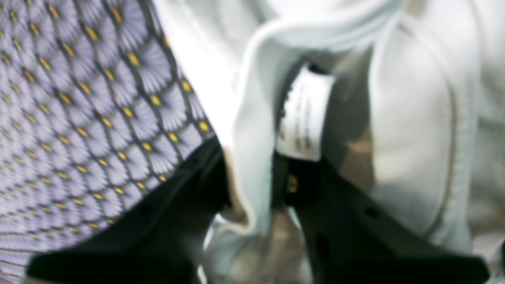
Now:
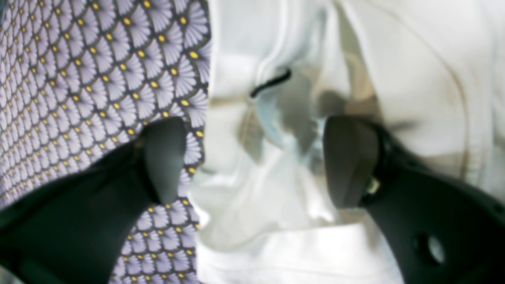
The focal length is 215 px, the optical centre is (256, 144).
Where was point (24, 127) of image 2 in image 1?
out of view
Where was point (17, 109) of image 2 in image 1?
out of view
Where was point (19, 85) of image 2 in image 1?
out of view
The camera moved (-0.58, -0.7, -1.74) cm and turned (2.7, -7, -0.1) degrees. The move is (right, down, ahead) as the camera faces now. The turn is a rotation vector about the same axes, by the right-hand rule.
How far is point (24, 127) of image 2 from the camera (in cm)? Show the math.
In image 1: out of view, so can't triangulate
Depth: about 26.5 cm
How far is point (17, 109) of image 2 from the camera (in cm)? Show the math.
In image 1: out of view, so can't triangulate
Depth: about 26.0 cm
